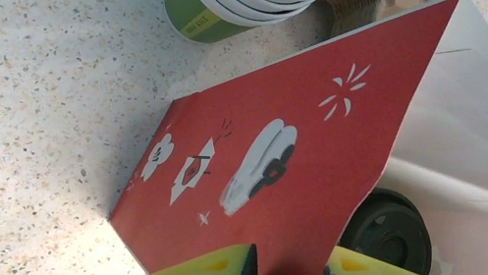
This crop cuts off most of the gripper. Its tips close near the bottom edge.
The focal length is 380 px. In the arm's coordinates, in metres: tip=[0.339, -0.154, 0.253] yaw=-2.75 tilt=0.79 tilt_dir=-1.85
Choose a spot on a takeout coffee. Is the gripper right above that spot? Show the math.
Takeout coffee: at (392, 232)
Where the gripper would land: (277, 261)
Error right in the picture ~ 0.147 m
Error up in the picture ~ -0.019 m, ignoring height (the point only appears above the landing spot because of the viewpoint)
Picture right, in the arm's axes = (cos(yaw), sin(yaw)) = (cos(-2.75), sin(-2.75)) = (-0.924, -0.382)
Picture up, in the arm's axes = (-sin(yaw), cos(yaw)) = (0.382, -0.924)
Move = error right * picture right + error up * picture up = 0.147 * (-0.924, -0.382) + (-0.019) * (0.382, -0.924) = (-0.143, -0.039) m
Target = tip + move = (0.339, -0.154) + (-0.143, -0.039) = (0.196, -0.193) m
Length of the move = sqrt((-0.143)**2 + (-0.039)**2) = 0.148 m
Lined up (within 0.02 m)? 0.148 >= 0.02, so no
